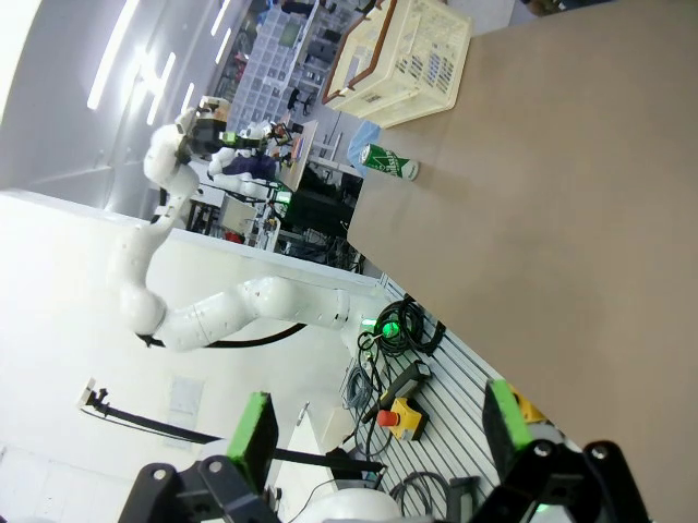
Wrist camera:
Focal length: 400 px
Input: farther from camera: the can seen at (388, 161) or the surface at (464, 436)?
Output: the can seen at (388, 161)
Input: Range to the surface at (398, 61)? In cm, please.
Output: 74.2 cm
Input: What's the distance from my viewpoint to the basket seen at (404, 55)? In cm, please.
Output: 74.0 cm
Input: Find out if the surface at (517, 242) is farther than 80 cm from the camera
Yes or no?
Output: no
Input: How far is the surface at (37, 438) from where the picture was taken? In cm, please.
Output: 126.4 cm
